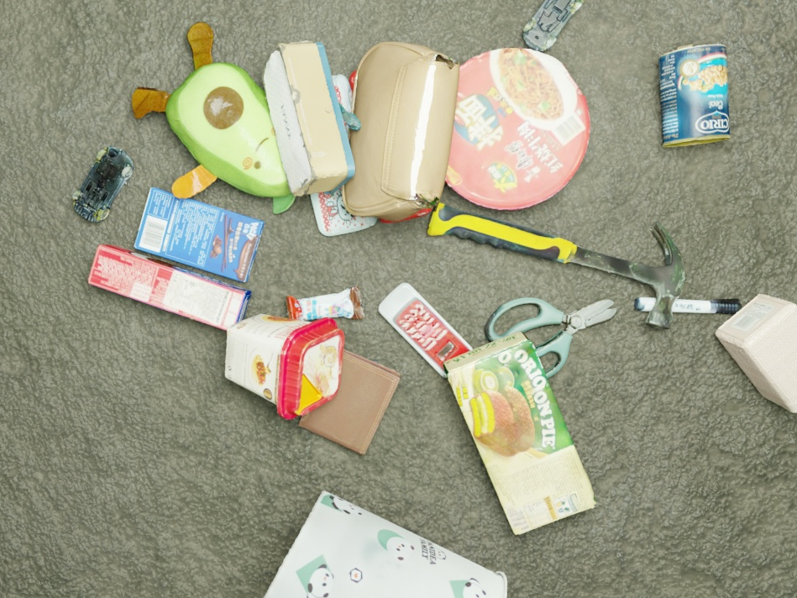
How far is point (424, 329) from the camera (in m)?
1.006
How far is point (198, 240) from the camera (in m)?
1.011
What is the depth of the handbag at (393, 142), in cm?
90.0
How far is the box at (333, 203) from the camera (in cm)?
99.0
